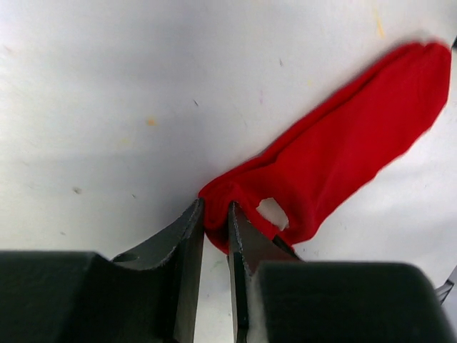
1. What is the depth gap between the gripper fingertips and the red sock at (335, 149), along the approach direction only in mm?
About 44mm.
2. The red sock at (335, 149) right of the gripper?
Yes.
